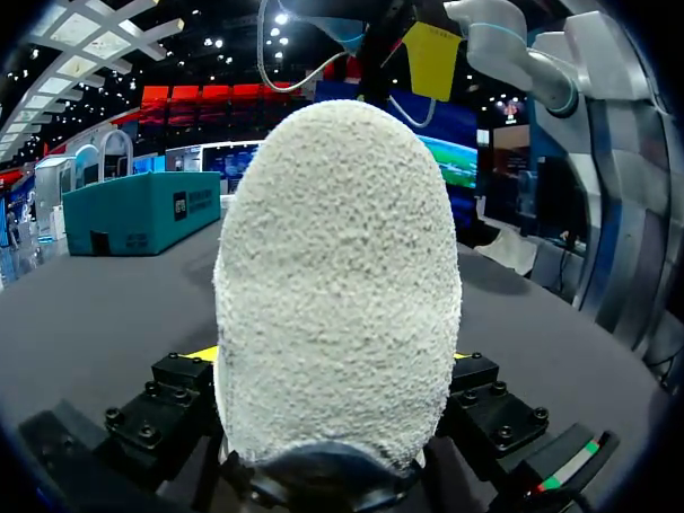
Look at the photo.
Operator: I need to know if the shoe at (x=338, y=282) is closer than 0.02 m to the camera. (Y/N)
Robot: N
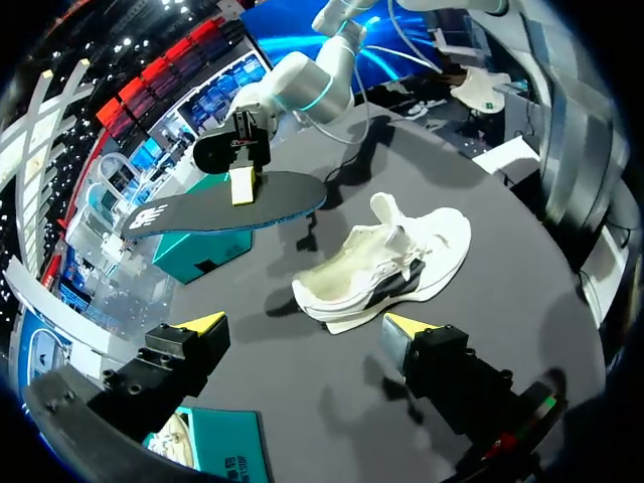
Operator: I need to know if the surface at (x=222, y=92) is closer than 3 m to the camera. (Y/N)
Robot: N
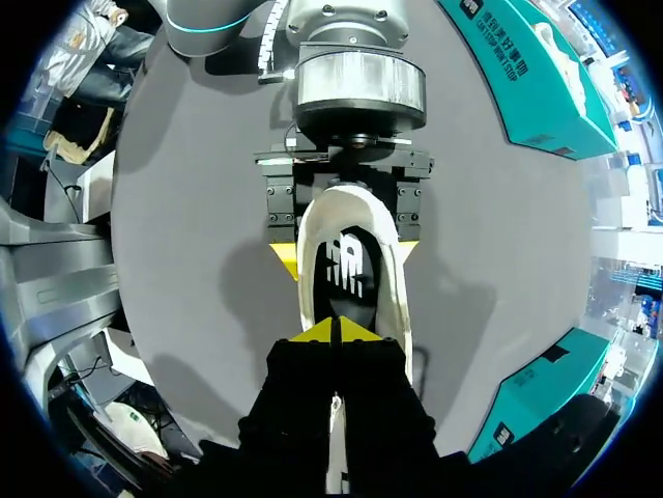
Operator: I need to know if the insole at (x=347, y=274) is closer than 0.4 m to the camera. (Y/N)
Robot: Y
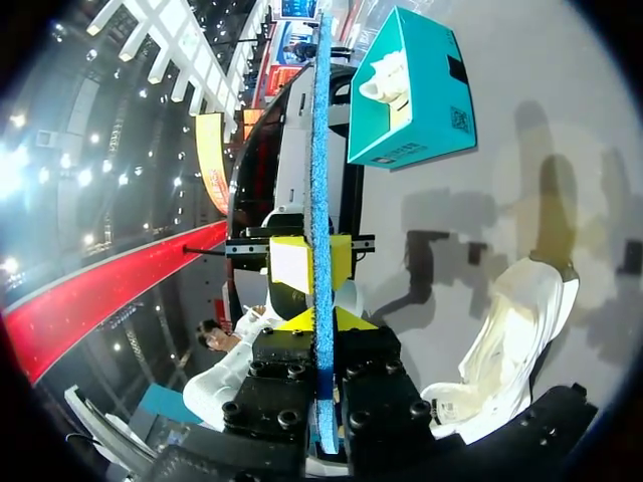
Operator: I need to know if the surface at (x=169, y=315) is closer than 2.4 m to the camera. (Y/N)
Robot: N
